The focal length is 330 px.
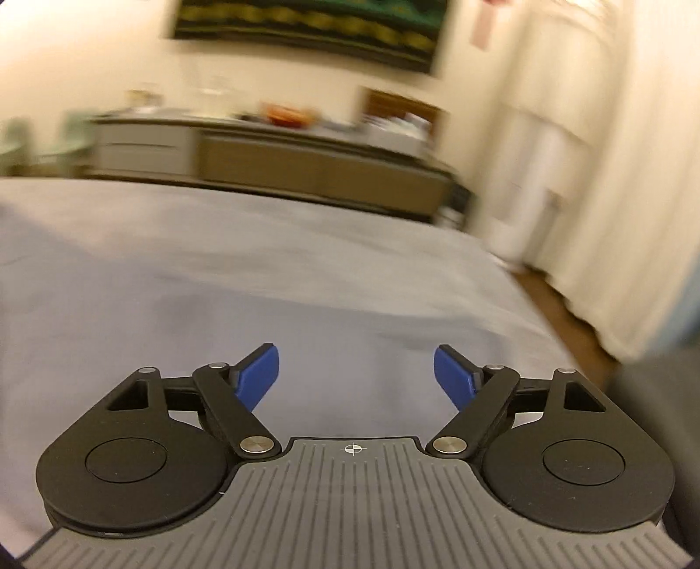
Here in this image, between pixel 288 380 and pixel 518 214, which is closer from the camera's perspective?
pixel 288 380

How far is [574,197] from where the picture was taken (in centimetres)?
147.4

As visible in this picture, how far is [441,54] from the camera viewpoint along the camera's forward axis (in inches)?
52.06

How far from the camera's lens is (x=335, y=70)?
140.5cm

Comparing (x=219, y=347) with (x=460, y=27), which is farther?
(x=460, y=27)

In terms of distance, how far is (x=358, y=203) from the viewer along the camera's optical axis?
1.447 meters

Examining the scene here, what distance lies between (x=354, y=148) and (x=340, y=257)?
1050 millimetres

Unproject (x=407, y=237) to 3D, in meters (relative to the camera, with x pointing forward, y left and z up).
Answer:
(0.540, -0.084, 0.071)

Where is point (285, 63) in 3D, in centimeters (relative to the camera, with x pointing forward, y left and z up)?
(134.8, 35.9, 108.4)

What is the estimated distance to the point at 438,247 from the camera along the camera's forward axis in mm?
538

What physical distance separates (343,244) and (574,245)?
1.600 meters

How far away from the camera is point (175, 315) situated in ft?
0.903

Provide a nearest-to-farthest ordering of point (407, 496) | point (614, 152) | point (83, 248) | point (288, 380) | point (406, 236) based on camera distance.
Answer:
point (407, 496) < point (288, 380) < point (83, 248) < point (406, 236) < point (614, 152)

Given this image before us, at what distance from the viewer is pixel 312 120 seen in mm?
1408

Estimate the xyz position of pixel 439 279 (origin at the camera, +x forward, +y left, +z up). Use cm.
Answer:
(44.6, -11.4, 0.1)

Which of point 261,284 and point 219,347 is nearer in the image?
point 219,347

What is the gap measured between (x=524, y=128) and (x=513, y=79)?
11.18 inches

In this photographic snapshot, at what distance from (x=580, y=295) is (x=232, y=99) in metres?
1.990

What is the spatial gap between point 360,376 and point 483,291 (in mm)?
260

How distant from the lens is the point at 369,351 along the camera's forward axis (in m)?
0.301

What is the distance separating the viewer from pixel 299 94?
1.454 metres

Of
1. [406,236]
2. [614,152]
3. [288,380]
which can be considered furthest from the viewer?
[614,152]

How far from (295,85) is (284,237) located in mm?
1364
